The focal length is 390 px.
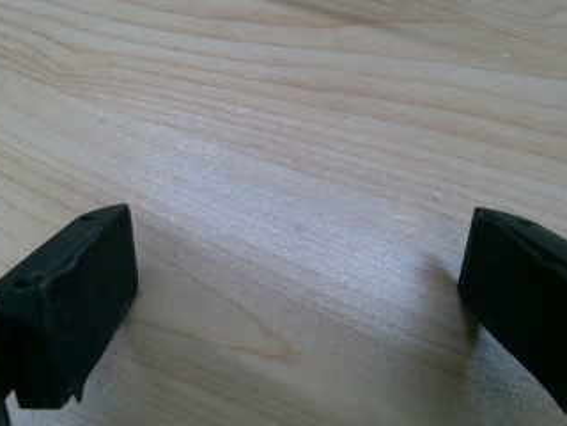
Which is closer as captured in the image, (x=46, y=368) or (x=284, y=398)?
(x=46, y=368)

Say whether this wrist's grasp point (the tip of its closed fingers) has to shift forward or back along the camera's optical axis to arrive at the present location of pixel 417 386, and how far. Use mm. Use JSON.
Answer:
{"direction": "back", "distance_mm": 21}

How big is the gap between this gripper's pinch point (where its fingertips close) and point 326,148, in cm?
3.1

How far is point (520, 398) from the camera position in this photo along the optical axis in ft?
0.299

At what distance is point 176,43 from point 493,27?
11.9cm

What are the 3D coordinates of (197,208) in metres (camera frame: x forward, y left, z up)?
(0.109, 0.025, 0.001)

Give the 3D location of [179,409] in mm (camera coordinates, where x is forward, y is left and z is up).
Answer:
(86, 24, -45)

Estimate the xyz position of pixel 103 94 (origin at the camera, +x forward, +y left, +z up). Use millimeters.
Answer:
(125, 60, 39)

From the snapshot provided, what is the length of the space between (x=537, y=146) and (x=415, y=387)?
0.085m

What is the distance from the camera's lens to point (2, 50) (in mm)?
132

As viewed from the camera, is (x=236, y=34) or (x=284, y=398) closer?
(x=284, y=398)

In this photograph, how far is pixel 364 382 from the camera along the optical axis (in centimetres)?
9.1

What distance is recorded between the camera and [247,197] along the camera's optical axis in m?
0.111

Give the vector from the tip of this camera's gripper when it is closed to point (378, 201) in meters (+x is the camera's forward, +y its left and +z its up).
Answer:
(0.000, -0.024, 0.012)

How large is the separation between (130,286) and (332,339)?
0.169 ft

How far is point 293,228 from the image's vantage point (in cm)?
10.7

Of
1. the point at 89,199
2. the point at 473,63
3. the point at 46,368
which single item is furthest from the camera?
the point at 473,63

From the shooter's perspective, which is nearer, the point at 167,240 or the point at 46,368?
the point at 46,368

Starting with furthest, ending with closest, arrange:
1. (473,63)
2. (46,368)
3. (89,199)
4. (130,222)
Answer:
(473,63)
(89,199)
(130,222)
(46,368)

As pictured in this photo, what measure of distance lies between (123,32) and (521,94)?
0.142m

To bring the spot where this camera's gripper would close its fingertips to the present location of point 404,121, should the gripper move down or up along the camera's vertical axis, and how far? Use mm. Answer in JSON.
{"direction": "up", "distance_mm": 38}

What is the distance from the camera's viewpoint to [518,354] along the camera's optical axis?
0.073 meters

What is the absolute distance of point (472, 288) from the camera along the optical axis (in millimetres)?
93

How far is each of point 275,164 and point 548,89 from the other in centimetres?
9.8

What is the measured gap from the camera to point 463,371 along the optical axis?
0.306 ft

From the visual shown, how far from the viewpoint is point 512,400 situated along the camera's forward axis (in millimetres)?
91
